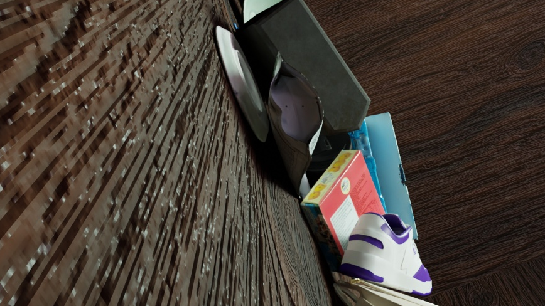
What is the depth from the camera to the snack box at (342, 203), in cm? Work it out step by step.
Edge pixels: (358, 150), (333, 271)
Real size across the view ≈ 19.8 cm
Apparent size = √((358 − 333)² + (271 − 150)²) = 124 px
Focal length ≈ 580 px
Depth = focal length × real size / apparent size = 580 × 19.8 / 124 = 92.6 cm
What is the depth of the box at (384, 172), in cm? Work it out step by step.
Edge pixels: (384, 112), (415, 239)
Real size across the view ≈ 24.0 cm
Apparent size = √((415 − 384)² + (239 − 112)²) = 131 px
Depth = focal length × real size / apparent size = 580 × 24.0 / 131 = 106.3 cm
